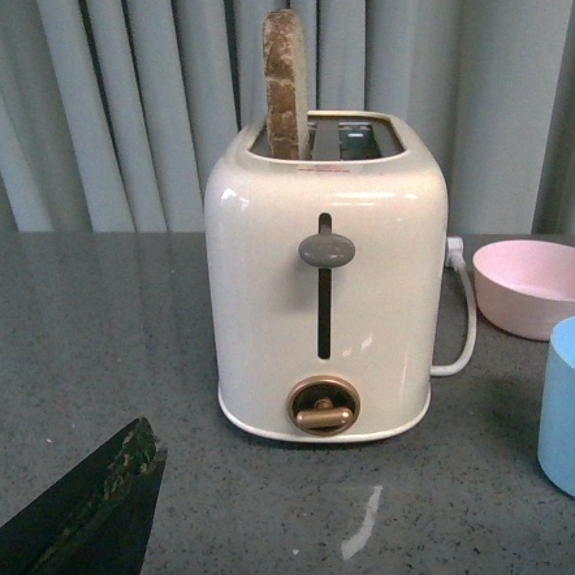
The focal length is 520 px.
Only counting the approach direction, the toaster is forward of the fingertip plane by 0.13 m.
